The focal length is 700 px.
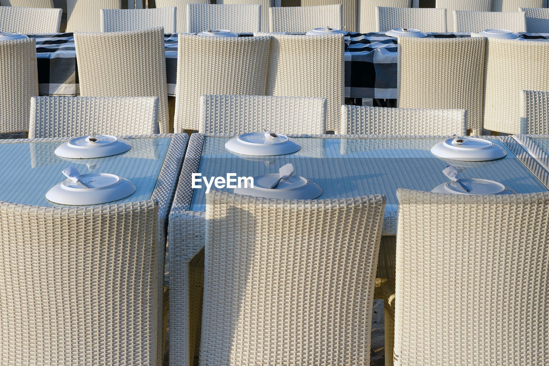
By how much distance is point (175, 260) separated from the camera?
177 cm

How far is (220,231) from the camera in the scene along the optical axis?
5.20 ft

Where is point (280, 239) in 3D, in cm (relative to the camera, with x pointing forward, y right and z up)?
(157, 1, -13)

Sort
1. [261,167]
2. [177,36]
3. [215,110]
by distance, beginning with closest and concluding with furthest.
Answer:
[261,167] → [215,110] → [177,36]

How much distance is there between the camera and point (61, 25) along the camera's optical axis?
6.90m

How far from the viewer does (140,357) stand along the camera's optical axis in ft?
5.32

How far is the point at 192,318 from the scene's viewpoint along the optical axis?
2.24 metres

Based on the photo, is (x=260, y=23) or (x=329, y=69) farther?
(x=260, y=23)

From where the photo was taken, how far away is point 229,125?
9.24ft

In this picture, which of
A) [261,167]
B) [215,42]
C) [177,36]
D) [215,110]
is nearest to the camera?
[261,167]

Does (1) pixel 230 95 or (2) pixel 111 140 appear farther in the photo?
(1) pixel 230 95

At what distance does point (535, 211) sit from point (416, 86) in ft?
6.94

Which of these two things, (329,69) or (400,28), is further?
(400,28)

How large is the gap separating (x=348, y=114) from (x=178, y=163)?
33.4 inches

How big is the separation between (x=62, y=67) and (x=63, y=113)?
3.94 feet

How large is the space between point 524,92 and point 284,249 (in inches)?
65.0

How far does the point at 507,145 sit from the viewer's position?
8.02ft

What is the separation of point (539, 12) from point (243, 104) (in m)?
3.04

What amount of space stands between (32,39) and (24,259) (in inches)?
91.7

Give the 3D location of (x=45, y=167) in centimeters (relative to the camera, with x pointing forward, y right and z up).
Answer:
(215, -71, 5)

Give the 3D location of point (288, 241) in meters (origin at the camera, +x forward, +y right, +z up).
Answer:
(1.57, 0.03, -0.13)

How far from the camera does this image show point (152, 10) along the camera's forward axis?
15.3ft

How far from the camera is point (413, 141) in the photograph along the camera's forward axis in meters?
2.50
